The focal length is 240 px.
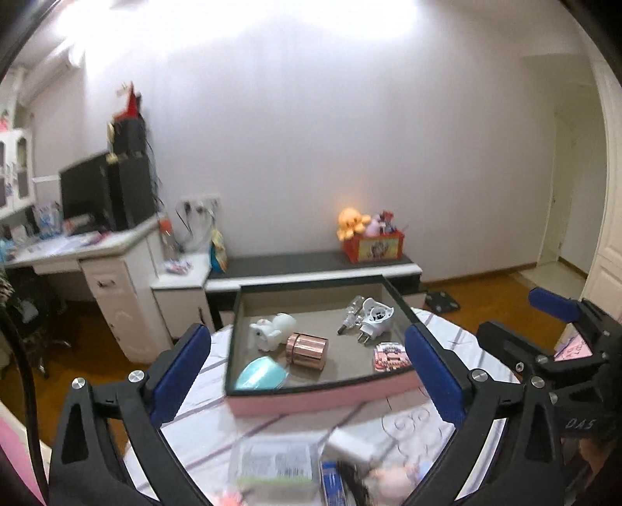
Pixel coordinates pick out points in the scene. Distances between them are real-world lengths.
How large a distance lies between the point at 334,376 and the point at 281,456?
0.143 meters

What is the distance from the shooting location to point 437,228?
5.073 feet

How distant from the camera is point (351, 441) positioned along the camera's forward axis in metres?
0.182

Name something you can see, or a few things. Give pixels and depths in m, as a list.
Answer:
- copper canister (307, 349): 0.297 m
- pink tray (323, 401): 0.240 m

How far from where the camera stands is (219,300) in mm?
1112

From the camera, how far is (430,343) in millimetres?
84

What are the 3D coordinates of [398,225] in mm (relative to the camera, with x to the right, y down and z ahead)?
(613, -203, 1492)

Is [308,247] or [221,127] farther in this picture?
[308,247]

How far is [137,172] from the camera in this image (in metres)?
0.945

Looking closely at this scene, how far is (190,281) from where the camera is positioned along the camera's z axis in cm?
107.3

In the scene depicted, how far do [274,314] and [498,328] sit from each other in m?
0.376

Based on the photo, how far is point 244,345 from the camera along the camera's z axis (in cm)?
34.3

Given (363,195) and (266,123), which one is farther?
(363,195)

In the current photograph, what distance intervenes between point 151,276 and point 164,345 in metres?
0.375

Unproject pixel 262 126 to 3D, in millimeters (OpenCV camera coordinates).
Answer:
(-235, -701, 1145)

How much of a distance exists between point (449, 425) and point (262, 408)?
23.2cm

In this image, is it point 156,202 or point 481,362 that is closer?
point 481,362

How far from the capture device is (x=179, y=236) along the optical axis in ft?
4.249
